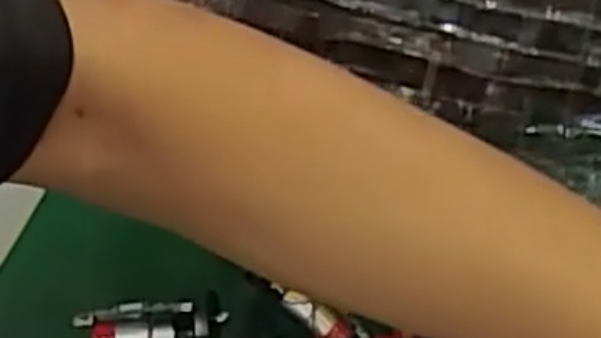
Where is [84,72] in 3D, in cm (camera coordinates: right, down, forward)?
(-5.6, -2.5, 27.4)

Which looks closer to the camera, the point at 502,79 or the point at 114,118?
the point at 114,118

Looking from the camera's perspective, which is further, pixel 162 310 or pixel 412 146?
pixel 162 310

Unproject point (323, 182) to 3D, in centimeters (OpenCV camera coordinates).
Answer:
(0.6, 0.3, 27.2)

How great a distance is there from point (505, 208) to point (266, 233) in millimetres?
64

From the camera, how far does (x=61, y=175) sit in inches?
11.45

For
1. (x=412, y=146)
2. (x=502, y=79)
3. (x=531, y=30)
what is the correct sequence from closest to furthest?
(x=412, y=146)
(x=531, y=30)
(x=502, y=79)

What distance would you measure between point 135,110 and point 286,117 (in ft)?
0.131

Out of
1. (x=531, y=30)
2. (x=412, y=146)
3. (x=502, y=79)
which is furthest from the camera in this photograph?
(x=502, y=79)

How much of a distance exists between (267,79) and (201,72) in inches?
0.72

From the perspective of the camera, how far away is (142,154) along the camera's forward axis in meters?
0.283

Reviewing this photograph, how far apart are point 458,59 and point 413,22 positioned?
31 millimetres

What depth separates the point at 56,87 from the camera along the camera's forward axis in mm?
267

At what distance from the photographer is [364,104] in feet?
0.925

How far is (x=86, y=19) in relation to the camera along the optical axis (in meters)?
0.283

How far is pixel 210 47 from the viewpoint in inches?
11.52

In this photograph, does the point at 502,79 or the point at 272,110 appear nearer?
the point at 272,110

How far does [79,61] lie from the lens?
27.3 cm

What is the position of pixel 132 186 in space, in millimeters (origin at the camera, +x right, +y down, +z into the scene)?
(-47, 5, 292)

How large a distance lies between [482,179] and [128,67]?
0.320ft

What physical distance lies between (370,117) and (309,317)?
0.413 ft

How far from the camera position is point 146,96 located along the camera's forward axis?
27.9cm

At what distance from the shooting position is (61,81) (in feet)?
0.881
